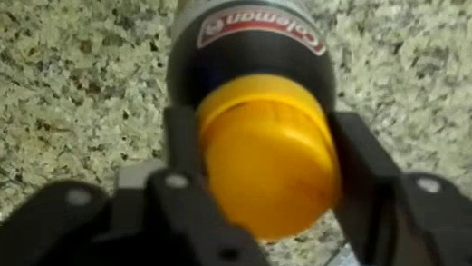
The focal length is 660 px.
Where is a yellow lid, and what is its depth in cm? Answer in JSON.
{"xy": [268, 148], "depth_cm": 14.7}
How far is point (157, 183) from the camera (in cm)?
12.6
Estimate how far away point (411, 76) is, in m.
0.495
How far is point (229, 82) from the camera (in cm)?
16.2
